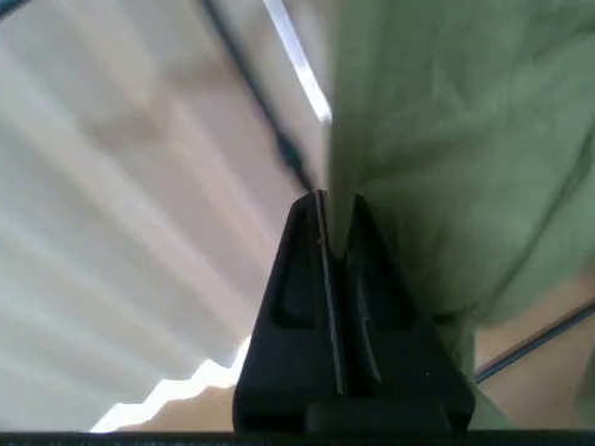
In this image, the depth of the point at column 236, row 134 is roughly 76.8 centimetres.
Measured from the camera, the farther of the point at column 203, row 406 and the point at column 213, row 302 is the point at column 203, row 406.
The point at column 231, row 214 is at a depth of 88.6 centimetres.
